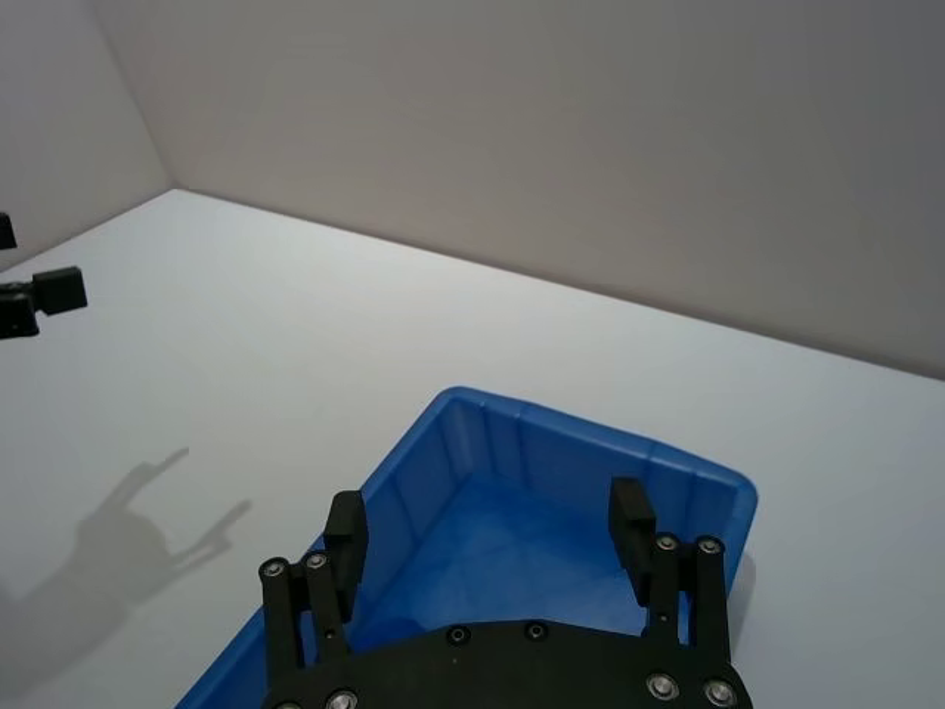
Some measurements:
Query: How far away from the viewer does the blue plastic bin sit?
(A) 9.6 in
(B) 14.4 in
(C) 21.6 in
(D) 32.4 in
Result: B
